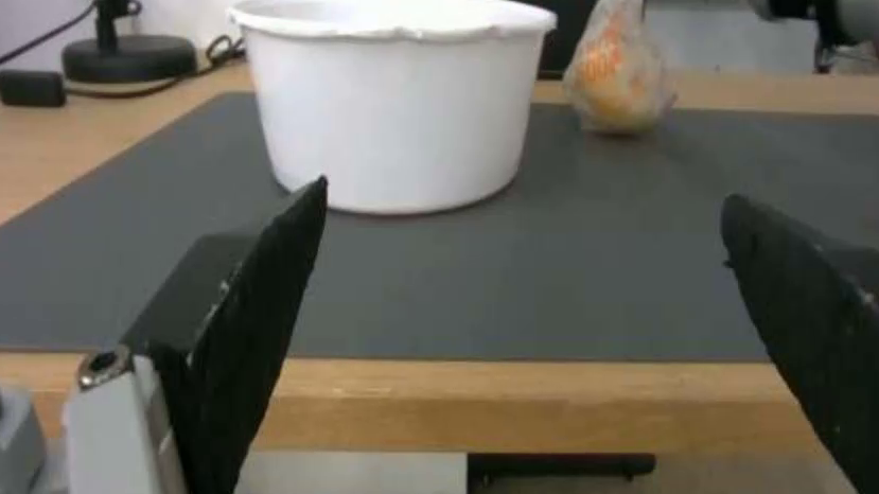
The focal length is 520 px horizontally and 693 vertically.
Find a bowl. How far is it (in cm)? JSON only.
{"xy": [394, 103], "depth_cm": 30.5}
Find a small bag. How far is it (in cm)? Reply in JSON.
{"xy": [616, 67], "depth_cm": 46.2}
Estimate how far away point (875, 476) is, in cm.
8.2
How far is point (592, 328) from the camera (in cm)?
25.5
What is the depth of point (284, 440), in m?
0.228
